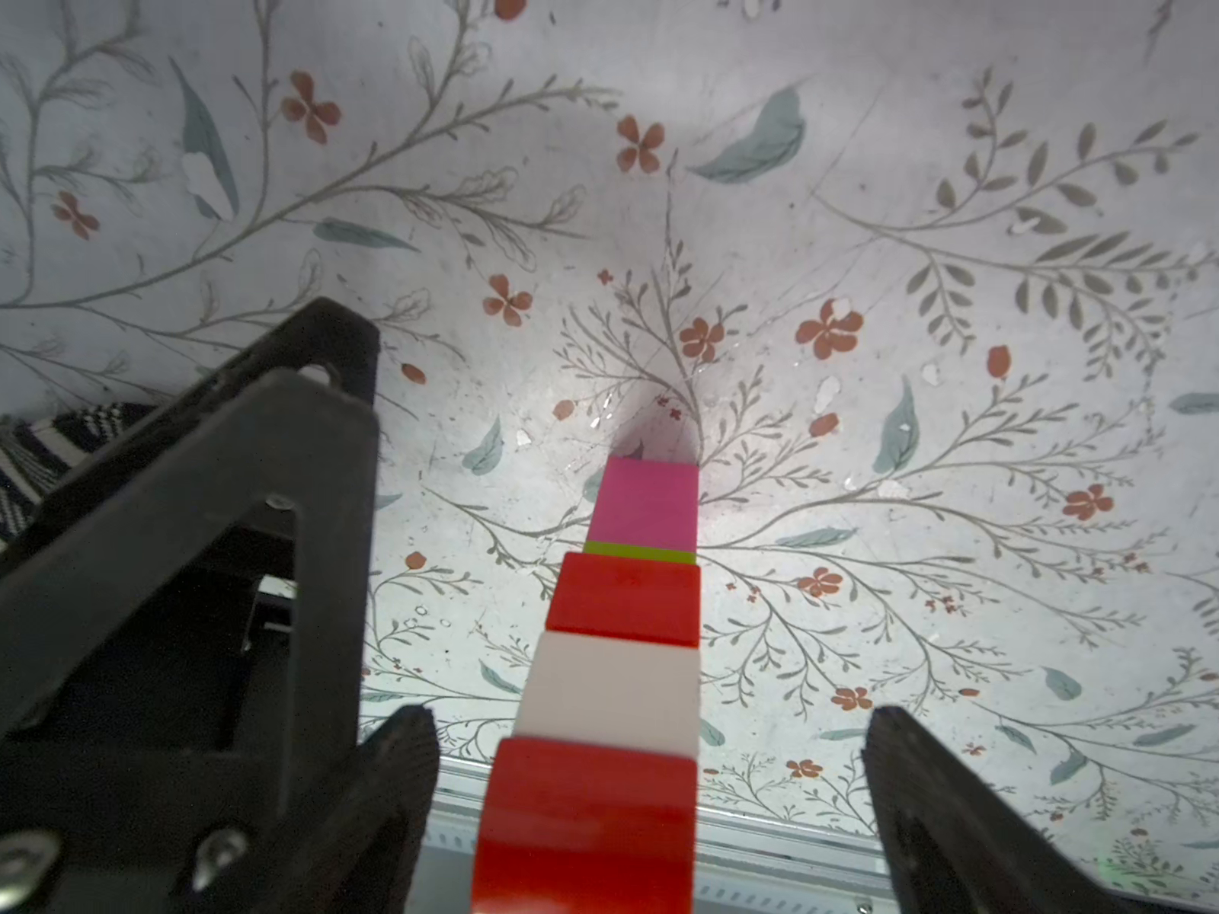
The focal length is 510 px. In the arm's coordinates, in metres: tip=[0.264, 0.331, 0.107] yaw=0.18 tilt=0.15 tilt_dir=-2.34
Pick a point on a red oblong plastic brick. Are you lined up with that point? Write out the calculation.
Red oblong plastic brick: at (586, 839)
Spot straight below the gripper: (674, 549)
Offset right in the image ~ -0.007 m
Offset up in the image ~ 0.007 m, after correcting for the viewing angle (in raw pixels, the point is below the landing spot)
Image right, in the arm's axes = (cos(yaw), sin(yaw)) = (cos(0.18), sin(0.18)) = (0.984, 0.179)
Image up, in the arm's axes = (-sin(yaw), cos(yaw)) = (-0.179, 0.984)
Move = offset right * image right + offset up * image up = -0.007 * (0.984, 0.179) + 0.007 * (-0.179, 0.984) = (-0.008, 0.006) m
Target = tip + move = (0.264, 0.331) + (-0.008, 0.006) = (0.256, 0.337) m
Distance to move = sqrt((-0.008)**2 + 0.006**2) = 0.010 m
Lined up (within 0.02 m)? 0.010 < 0.02, so yes
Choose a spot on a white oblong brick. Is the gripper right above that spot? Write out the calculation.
White oblong brick: at (611, 690)
Spot straight below the gripper: (674, 549)
Offset right in the image ~ -0.008 m
Offset up in the image ~ 0.008 m, after correcting for the viewing angle (in raw pixels, the point is below the landing spot)
Image right, in the arm's axes = (cos(yaw), sin(yaw)) = (cos(0.18), sin(0.18)) = (0.984, 0.179)
Image up, in the arm's axes = (-sin(yaw), cos(yaw)) = (-0.179, 0.984)
Move = offset right * image right + offset up * image up = -0.008 * (0.984, 0.179) + 0.008 * (-0.179, 0.984) = (-0.009, 0.006) m
Target = tip + move = (0.264, 0.331) + (-0.009, 0.006) = (0.255, 0.337) m
Distance to move = sqrt((-0.009)**2 + 0.006**2) = 0.011 m
Lined up (within 0.02 m)? 0.011 < 0.02, so yes
